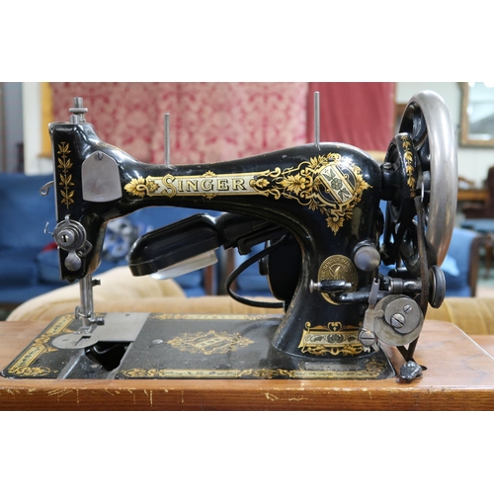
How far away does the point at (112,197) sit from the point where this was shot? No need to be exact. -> The camera is 0.94 m from the point at (112,197).
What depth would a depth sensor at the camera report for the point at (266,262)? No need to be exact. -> The camera is 1.02 m from the point at (266,262).
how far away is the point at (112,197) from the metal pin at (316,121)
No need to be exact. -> It's about 0.22 m.
